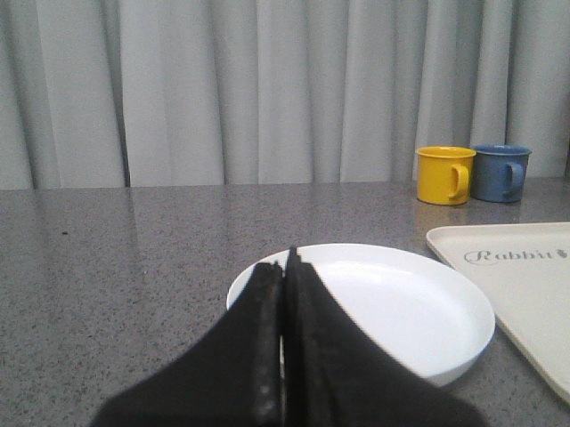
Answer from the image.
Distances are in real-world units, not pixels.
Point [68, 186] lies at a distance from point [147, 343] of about 50.2 centimetres.
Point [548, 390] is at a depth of 25.0 centimetres.
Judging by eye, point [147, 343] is 30.0 centimetres from the camera.
